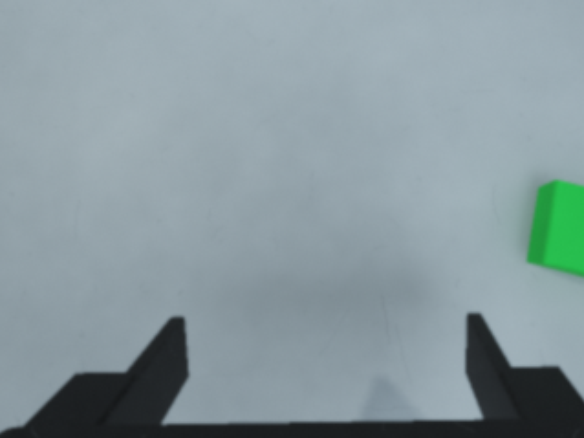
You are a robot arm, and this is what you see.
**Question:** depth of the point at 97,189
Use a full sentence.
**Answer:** The range from the camera to the point at 97,189 is 24.5 centimetres.

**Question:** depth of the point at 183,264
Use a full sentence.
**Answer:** The range from the camera to the point at 183,264 is 23.1 centimetres.

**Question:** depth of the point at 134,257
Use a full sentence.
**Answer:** The range from the camera to the point at 134,257 is 23.7 centimetres.

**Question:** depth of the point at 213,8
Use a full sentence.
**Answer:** The range from the camera to the point at 213,8 is 24.3 centimetres.

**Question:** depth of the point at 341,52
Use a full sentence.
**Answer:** The range from the camera to the point at 341,52 is 22.4 centimetres.

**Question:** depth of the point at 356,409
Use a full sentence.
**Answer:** The range from the camera to the point at 356,409 is 20.7 centimetres.

